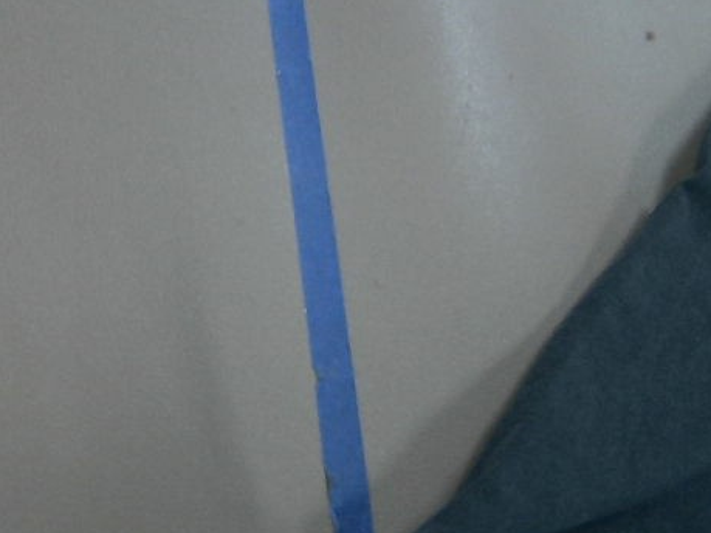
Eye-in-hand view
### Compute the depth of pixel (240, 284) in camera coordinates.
17.2 cm

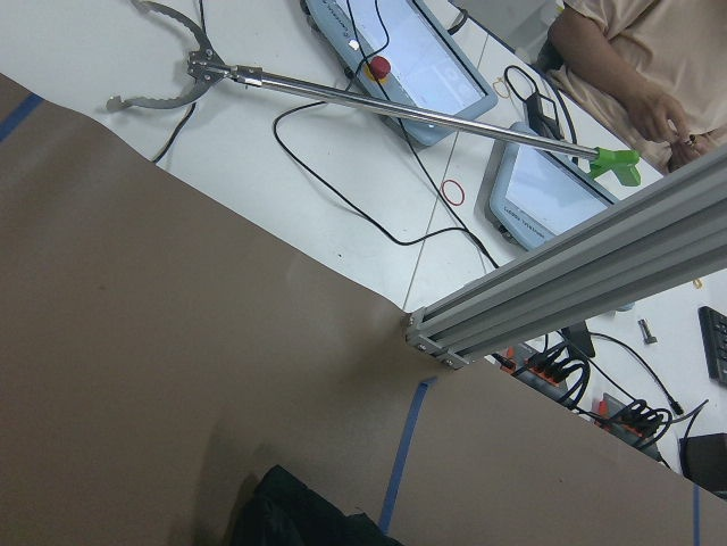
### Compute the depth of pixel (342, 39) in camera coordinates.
73.1 cm

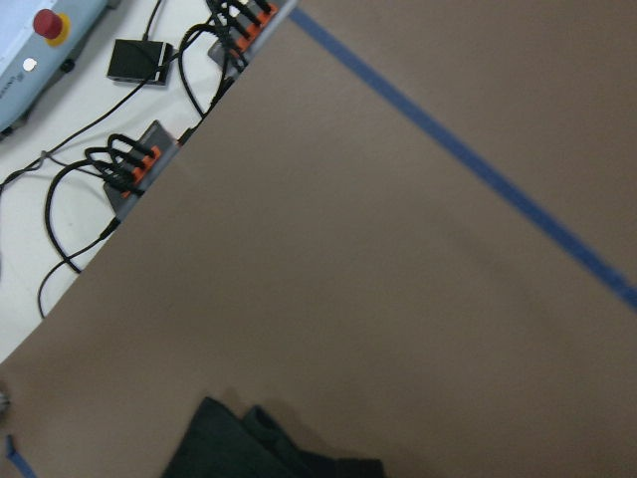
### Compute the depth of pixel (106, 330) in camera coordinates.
35.6 cm

